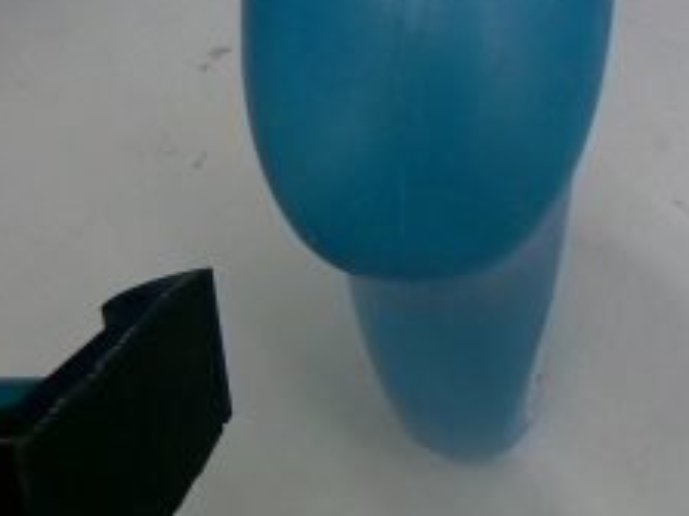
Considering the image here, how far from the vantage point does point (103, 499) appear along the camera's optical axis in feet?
0.242

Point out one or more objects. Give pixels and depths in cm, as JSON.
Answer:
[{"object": "blue bottle", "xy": [431, 140], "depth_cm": 8.1}]

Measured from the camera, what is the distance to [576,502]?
0.652ft

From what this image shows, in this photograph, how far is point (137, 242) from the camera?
277 millimetres

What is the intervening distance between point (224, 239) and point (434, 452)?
11.5 centimetres

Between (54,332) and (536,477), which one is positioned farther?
(54,332)

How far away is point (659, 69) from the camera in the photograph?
0.863ft

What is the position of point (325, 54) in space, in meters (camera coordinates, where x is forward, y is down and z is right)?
(0.082, -0.024, -0.002)

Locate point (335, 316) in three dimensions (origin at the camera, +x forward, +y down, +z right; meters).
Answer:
(0.245, 0.021, -0.002)

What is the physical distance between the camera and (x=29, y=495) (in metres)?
0.064

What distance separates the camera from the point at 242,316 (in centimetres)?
25.3

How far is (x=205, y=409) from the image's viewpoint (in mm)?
96

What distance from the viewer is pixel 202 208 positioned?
0.914 feet

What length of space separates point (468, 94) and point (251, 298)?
0.187 meters

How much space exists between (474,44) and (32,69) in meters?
0.307

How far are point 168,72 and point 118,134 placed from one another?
0.036 metres

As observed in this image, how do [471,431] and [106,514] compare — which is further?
[471,431]

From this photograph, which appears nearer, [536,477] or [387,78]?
[387,78]
